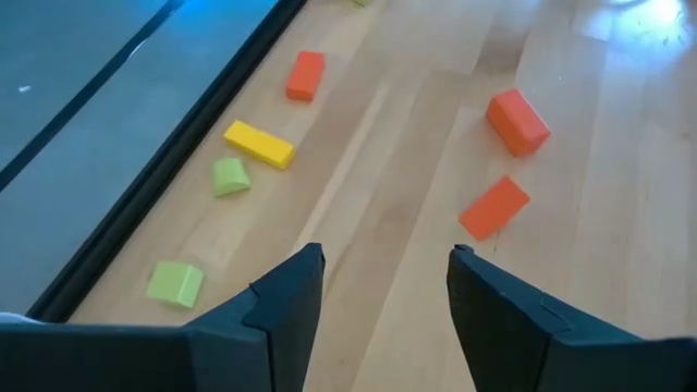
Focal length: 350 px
- How far up or down in the gripper frame must the TCP shift to be aligned with the green block at pixel (x=178, y=278)? [m] A rough figure will do.
- Just 0.10 m down.
- Along the approach axis only, how far from the fingertips to the yellow block at pixel (x=269, y=148)? [m] A rough figure will do.
- Estimated 0.25 m.
- is the green block at pixel (x=178, y=278) on the gripper's right side
- No
- From the jaws, how far left or right is the yellow block at pixel (x=269, y=148)? [m] A rough figure will do.
- Approximately 0.09 m to the left.
